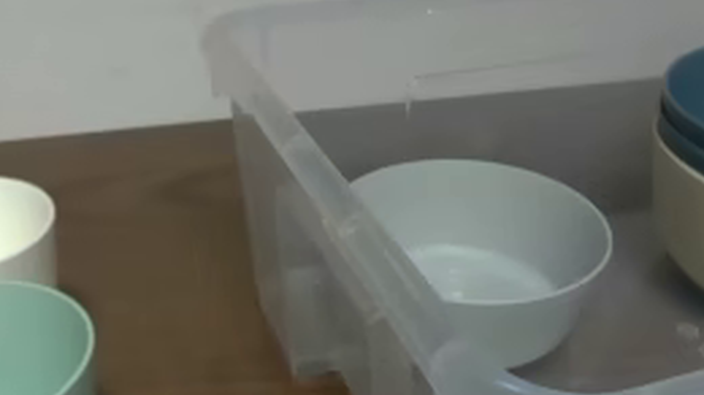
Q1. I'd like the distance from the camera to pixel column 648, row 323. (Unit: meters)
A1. 0.410

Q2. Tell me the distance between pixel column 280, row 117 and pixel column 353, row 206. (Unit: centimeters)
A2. 6.5

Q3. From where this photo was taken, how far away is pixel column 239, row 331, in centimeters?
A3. 40.8

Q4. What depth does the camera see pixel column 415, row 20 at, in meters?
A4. 0.399

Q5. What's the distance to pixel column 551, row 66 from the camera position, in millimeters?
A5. 436

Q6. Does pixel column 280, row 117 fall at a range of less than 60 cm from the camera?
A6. yes

